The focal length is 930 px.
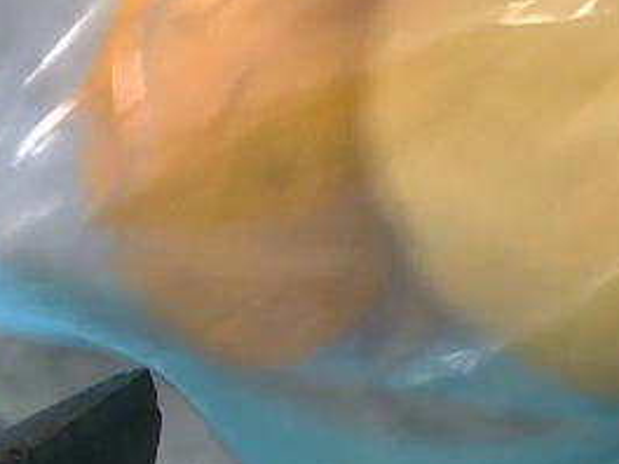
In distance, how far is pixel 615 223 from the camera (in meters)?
0.14

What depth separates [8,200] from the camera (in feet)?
0.83

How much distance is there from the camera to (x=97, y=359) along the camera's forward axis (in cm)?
24.0

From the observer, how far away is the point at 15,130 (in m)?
0.25

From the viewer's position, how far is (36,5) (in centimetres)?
25.2

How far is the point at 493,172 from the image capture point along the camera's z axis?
0.15 meters

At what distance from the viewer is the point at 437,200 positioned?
15.0cm
